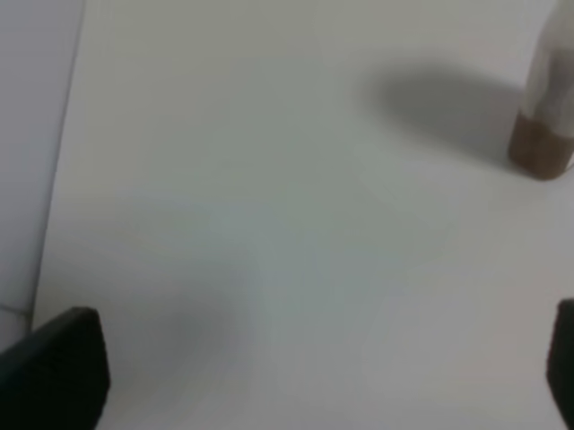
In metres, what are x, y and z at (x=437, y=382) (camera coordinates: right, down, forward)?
(0.083, 0.095, 0.304)

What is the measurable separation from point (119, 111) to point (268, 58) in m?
0.130

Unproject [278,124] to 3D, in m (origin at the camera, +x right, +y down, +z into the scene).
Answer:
(-0.006, -0.066, 0.410)

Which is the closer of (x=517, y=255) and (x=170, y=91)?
(x=517, y=255)

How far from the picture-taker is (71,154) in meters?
0.443

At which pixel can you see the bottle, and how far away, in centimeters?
(545,99), 28.0 centimeters

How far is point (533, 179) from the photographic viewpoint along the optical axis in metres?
0.344

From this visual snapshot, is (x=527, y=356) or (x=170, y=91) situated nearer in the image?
(x=527, y=356)

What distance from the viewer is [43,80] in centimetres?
47.0

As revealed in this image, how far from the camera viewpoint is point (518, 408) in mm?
289

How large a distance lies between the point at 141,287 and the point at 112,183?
9.3cm

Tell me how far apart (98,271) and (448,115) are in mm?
269

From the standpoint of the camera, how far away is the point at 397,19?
0.429 metres

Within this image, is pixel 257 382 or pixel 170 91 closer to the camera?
pixel 257 382

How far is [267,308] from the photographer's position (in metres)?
0.346

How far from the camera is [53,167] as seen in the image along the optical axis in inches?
17.45

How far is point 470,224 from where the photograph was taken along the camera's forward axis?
340 millimetres

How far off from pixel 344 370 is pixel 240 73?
0.814ft
